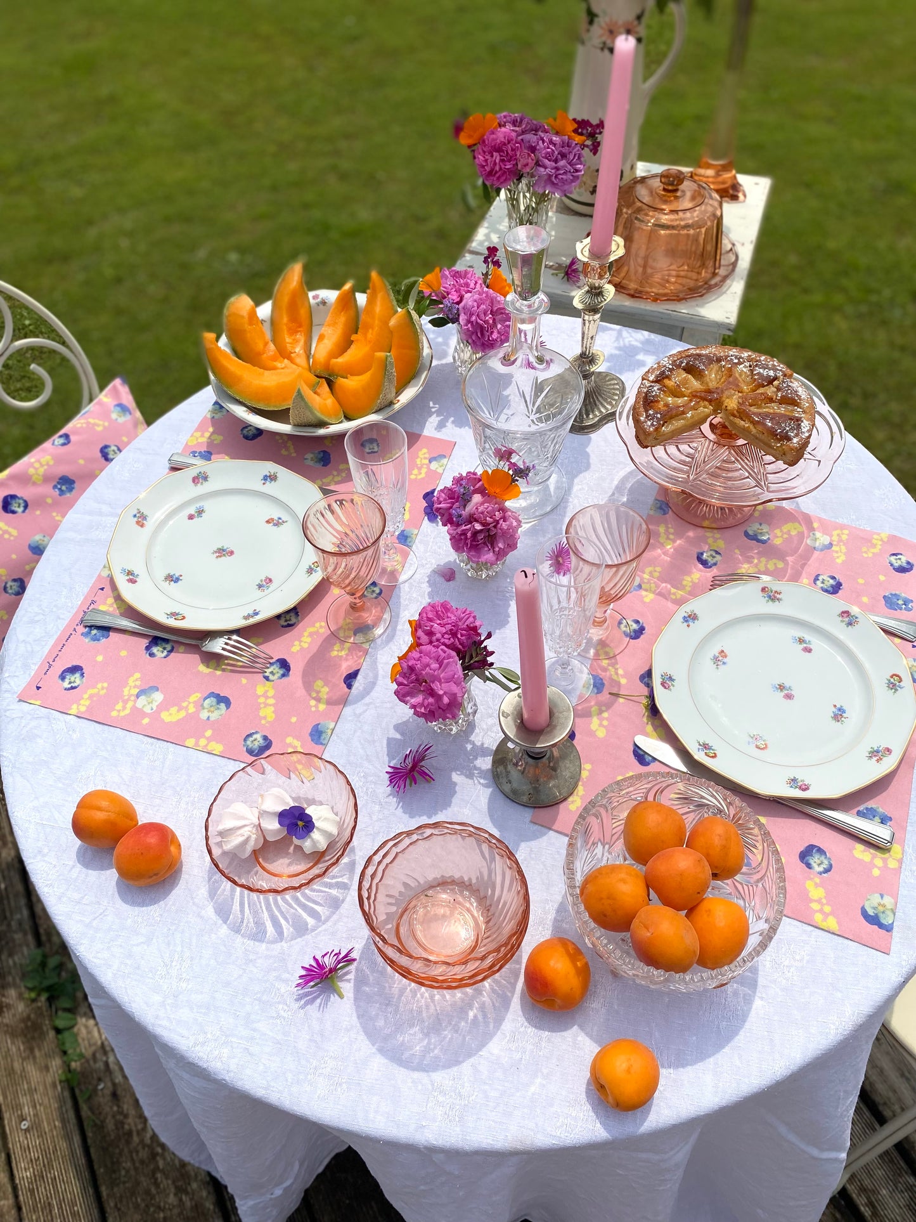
> Planning a pinch grasp on the pink candle located at (613, 147): how wide is it in meters?
0.02
> how long the pink candle located at (613, 147) is in meters?
0.21
> How long is the pink glass cake stand located at (732, 465), as best you can tell in meters?
0.22
> How long would the silver knife located at (806, 808) be if I held it up to a ruler in meters?
0.24
> The silver knife located at (806, 808) — depth in meters?
1.10
